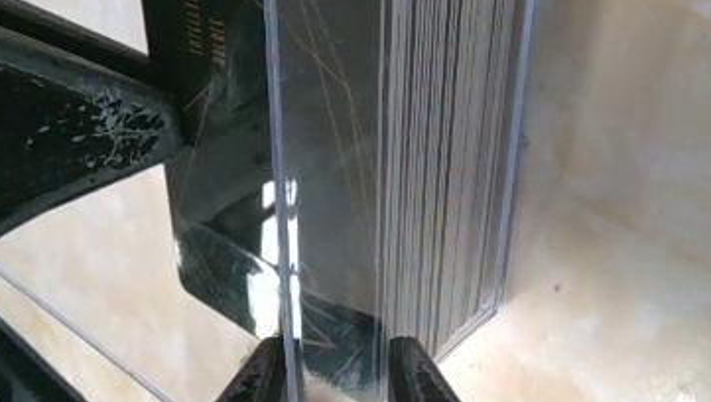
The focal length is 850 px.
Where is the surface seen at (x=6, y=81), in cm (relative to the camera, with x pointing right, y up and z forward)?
(-5.2, 1.8, 13.0)

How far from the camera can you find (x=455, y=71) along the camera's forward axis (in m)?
0.14

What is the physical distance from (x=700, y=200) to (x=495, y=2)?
47 mm

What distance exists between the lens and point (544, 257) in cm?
16.7

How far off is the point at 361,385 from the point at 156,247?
0.14m

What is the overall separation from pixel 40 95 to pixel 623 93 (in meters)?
0.09

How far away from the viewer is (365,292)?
0.14 m

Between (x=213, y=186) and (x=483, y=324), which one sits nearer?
(x=213, y=186)

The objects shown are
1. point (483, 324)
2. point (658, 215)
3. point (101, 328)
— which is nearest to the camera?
point (658, 215)

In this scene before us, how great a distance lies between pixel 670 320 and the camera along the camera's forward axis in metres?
0.15

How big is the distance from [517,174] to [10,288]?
292mm

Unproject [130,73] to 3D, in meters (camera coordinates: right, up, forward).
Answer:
(-0.040, 0.023, 0.154)

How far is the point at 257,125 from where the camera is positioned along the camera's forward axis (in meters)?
0.13

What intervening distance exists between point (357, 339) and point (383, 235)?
20 mm

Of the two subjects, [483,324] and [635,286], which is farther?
[483,324]

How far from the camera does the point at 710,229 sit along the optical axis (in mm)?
140

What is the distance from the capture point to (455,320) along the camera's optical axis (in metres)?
0.17

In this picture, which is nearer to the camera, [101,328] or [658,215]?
[658,215]

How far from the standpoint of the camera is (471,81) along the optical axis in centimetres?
14.2

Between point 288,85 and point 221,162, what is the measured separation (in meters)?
0.04

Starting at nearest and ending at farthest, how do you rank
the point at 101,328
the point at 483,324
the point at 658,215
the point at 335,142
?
the point at 335,142, the point at 658,215, the point at 483,324, the point at 101,328

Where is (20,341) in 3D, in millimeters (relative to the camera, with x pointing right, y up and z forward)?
(-176, -74, 447)

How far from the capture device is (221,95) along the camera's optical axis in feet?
0.46
